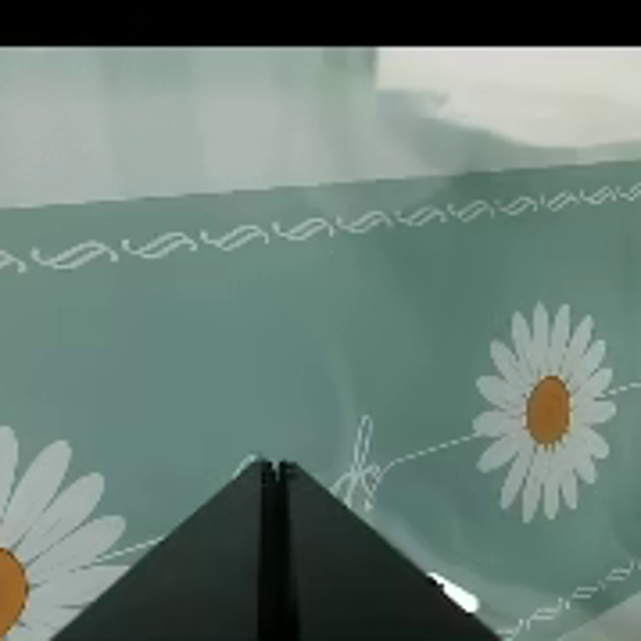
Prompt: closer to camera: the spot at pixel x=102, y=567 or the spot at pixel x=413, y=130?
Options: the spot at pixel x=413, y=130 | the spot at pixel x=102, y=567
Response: the spot at pixel x=102, y=567

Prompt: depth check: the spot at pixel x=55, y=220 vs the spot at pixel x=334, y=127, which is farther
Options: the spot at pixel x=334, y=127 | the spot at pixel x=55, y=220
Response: the spot at pixel x=334, y=127

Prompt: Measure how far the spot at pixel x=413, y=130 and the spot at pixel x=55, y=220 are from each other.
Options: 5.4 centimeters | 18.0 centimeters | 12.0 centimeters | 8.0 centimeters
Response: 18.0 centimeters

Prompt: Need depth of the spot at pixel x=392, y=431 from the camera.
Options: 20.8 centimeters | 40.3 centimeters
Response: 40.3 centimeters

